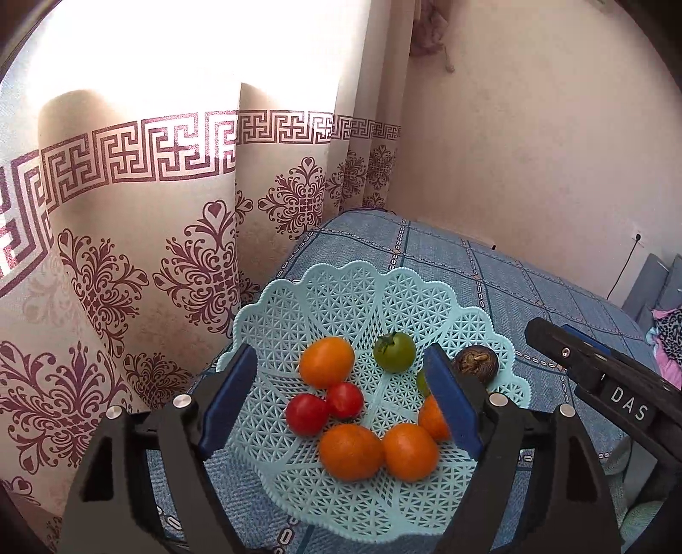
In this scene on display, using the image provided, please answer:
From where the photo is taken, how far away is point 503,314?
11.47 inches

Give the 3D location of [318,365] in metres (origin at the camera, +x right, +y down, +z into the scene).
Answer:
(-0.014, 0.059, 0.176)

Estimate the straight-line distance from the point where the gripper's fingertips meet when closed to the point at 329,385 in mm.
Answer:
60

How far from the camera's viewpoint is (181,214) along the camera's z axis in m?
0.172

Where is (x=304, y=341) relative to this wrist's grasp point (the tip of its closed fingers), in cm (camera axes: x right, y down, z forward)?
(-2.7, 1.6, 8.1)

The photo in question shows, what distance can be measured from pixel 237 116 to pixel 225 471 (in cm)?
24.9

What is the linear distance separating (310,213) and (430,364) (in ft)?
1.141

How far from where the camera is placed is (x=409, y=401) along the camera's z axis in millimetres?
190

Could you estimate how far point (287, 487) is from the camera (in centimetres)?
10.0

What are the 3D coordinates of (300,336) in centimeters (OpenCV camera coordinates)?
(-3.1, 4.6, 21.0)

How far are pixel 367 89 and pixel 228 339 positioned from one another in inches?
22.40

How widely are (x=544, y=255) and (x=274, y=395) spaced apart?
143.1 centimetres

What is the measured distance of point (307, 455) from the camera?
139 millimetres

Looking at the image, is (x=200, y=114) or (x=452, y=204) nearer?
(x=200, y=114)

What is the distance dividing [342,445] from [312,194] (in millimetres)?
348

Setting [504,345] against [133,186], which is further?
[504,345]

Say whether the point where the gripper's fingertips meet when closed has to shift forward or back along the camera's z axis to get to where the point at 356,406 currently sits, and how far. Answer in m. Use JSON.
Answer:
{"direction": "forward", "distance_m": 0.033}

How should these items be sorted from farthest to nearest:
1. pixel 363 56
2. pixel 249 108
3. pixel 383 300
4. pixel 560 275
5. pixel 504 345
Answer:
1. pixel 560 275
2. pixel 363 56
3. pixel 249 108
4. pixel 383 300
5. pixel 504 345

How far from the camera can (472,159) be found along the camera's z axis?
0.970 m

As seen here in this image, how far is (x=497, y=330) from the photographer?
266 millimetres

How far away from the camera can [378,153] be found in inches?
28.99

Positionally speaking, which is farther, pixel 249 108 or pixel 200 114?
pixel 249 108

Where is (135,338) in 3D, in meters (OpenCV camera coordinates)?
(-0.231, 0.066, 0.229)

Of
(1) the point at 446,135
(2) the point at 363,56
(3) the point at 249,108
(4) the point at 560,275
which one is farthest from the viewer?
(4) the point at 560,275

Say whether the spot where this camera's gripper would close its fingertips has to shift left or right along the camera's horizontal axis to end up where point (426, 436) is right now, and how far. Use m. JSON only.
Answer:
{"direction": "right", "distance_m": 0.056}

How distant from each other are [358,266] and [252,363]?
15.1cm

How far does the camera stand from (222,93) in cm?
13.9
